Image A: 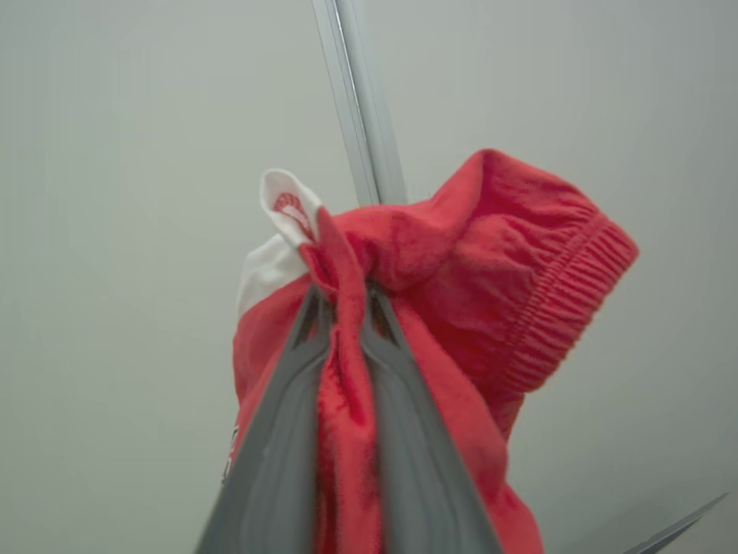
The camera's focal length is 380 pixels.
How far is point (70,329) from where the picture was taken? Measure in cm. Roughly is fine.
roughly 40 centimeters
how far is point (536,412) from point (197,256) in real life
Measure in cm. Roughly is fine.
roughly 54 centimeters
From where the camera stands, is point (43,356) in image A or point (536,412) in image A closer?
point (43,356) in image A
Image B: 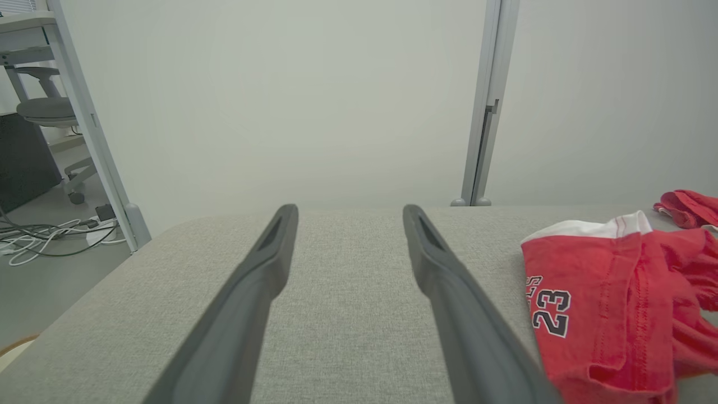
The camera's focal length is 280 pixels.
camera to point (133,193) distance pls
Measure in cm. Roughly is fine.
roughly 81 centimeters
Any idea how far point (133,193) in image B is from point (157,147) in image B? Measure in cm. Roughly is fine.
roughly 19 centimeters
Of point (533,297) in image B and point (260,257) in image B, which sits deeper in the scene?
point (533,297) in image B
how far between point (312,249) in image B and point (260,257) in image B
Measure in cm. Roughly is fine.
roughly 29 centimeters
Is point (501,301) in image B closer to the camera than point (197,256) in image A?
yes
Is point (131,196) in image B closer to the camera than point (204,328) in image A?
no
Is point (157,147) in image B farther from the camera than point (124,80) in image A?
yes
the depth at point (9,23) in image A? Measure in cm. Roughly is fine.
roughly 35 centimeters
